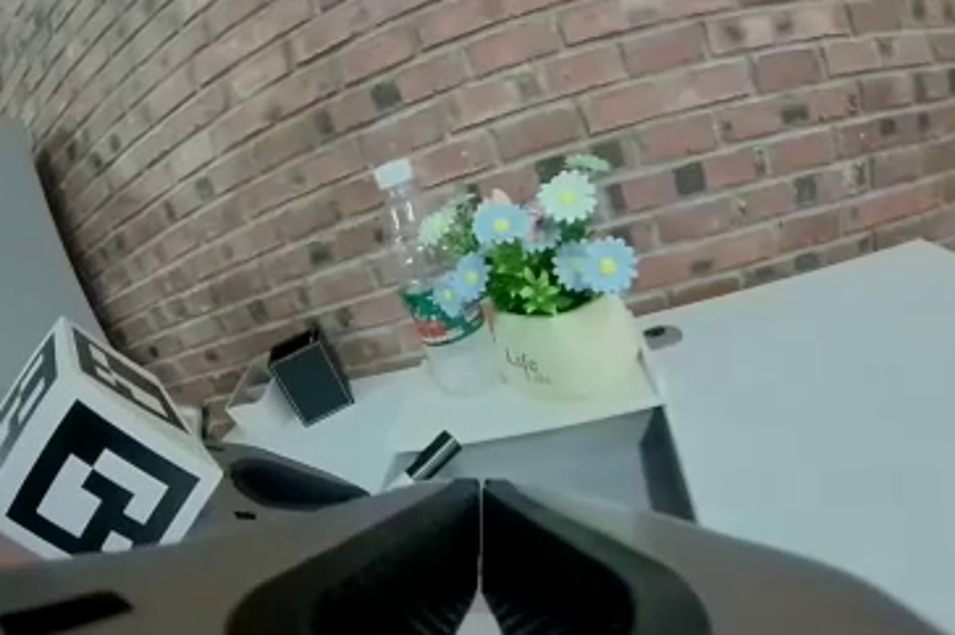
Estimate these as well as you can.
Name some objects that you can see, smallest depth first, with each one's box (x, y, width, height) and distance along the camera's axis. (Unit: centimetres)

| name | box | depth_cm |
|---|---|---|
| yellow flower pot | [493, 297, 147, 104] | 30.2 |
| clear plastic bottle | [375, 160, 126, 236] | 36.0 |
| small black box | [268, 325, 86, 100] | 55.0 |

